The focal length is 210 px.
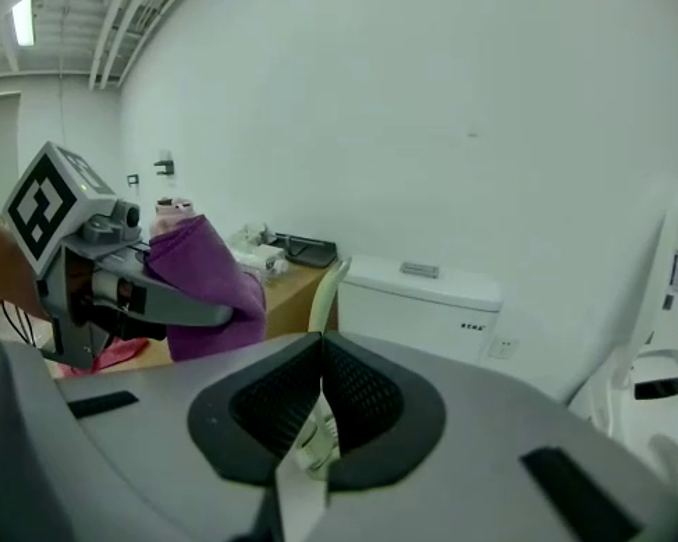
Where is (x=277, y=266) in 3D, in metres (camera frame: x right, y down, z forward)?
(-0.189, -0.010, 0.634)

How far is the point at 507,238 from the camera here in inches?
19.25

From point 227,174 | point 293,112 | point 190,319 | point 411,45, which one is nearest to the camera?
point 190,319

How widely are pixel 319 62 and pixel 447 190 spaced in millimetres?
608

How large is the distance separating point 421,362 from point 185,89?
172.7 centimetres

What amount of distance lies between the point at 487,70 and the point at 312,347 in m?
0.72

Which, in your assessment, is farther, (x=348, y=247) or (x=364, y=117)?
(x=348, y=247)

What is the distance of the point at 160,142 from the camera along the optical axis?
113.4cm

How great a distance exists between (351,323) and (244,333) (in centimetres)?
41.7

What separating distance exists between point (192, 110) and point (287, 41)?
2.607 feet

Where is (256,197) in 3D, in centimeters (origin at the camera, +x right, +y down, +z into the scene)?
(-36.4, -32.1, 84.1)

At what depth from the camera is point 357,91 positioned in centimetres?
50.0

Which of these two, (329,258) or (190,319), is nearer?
(190,319)

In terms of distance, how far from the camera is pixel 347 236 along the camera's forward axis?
70.9 cm

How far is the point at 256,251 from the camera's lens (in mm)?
715

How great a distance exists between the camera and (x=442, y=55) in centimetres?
36.0

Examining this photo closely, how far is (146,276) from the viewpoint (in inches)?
4.22

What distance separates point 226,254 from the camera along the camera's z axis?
0.14 meters

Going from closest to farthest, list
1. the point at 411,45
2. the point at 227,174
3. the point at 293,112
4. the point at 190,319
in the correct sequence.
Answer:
the point at 190,319, the point at 411,45, the point at 293,112, the point at 227,174

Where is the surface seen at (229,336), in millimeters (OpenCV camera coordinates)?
(-83, 53, 149)

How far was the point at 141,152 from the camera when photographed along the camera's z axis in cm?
138.6

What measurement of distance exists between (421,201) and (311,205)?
382 millimetres
